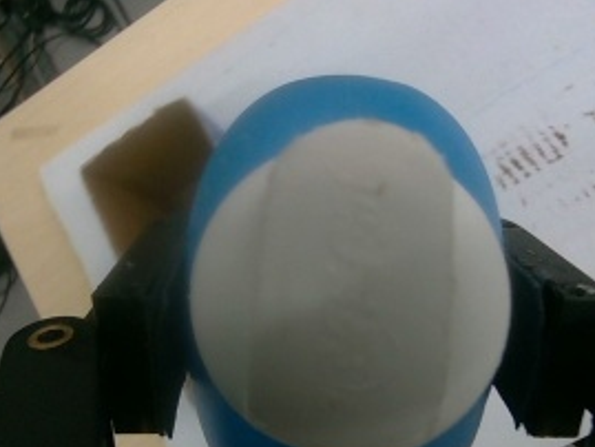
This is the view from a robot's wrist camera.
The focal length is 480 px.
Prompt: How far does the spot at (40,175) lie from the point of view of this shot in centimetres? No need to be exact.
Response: 54

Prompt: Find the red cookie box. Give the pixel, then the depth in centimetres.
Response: Not in this picture.

